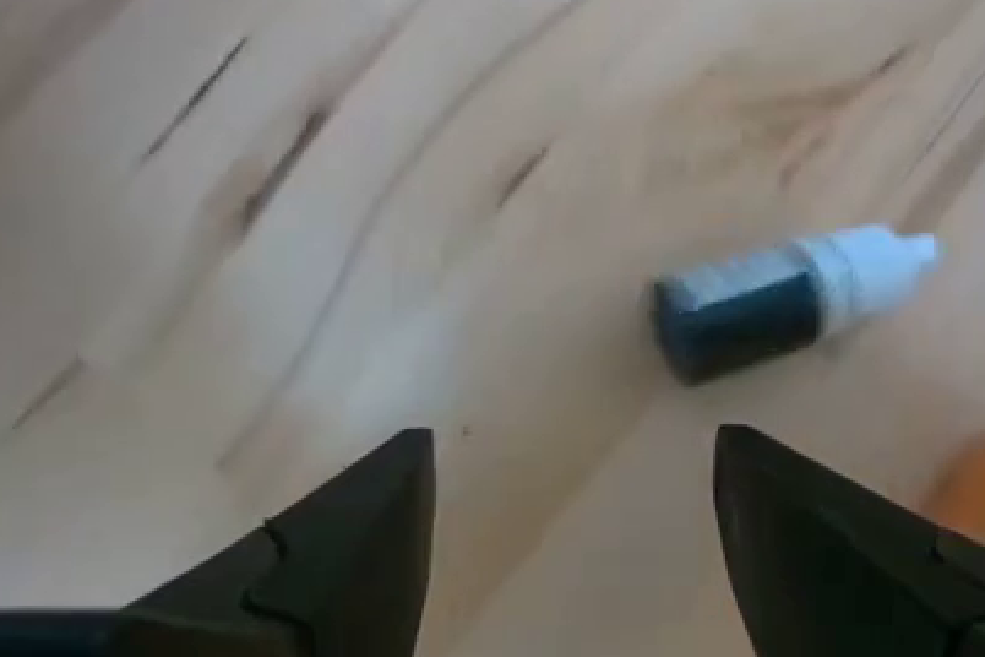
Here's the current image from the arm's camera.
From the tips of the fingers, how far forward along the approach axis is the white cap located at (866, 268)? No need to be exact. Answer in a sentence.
To be level with the white cap located at (866, 268), the gripper must still advance 32 millimeters.
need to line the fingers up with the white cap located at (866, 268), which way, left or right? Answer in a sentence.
Compared with the jaws, the white cap located at (866, 268) is off to the right.
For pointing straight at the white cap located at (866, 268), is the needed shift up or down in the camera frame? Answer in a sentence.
From the wrist cam's viewpoint, getting the tool on the white cap located at (866, 268) means going up.
